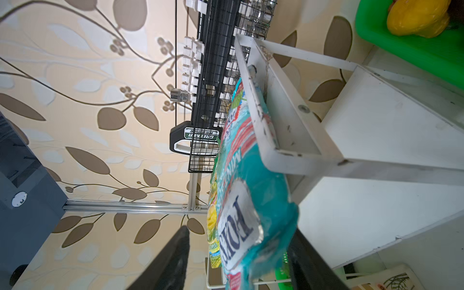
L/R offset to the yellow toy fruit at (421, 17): 28 centimetres to the right
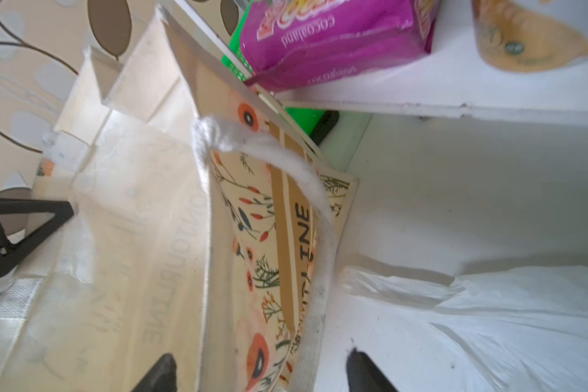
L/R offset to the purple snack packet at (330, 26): 5 centimetres to the right
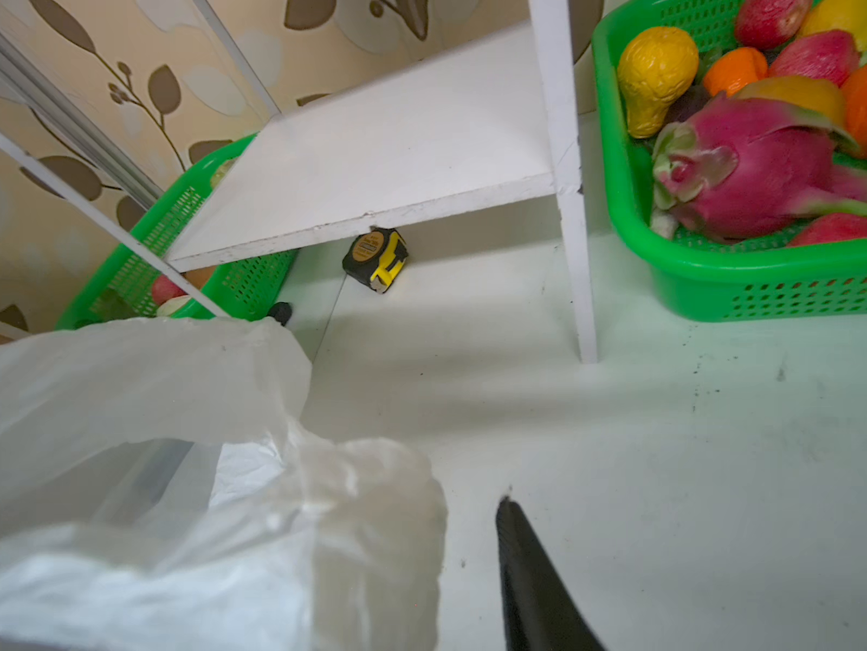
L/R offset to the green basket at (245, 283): 23 centimetres to the left
